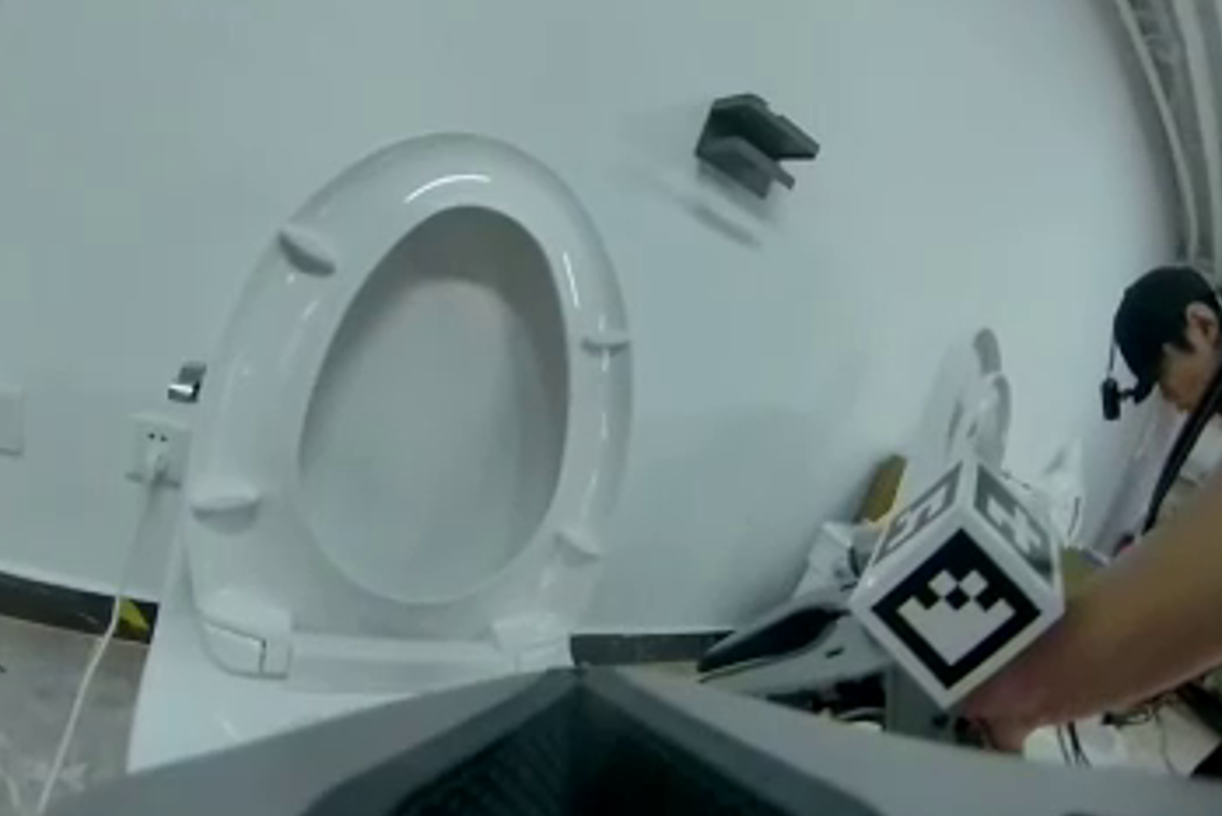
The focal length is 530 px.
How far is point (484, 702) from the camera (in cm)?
9.4
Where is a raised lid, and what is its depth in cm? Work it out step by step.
Pixel: (442, 393)
Endpoints: (219, 360), (626, 433)
Size in pixels = √((626 − 219)² + (433 − 360)²) = 413 px
True size ≈ 33.6 cm
Depth = focal length × true size / size in pixels = 530 × 33.6 / 413 = 43.1 cm
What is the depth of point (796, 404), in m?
1.09
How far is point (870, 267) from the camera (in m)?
1.05
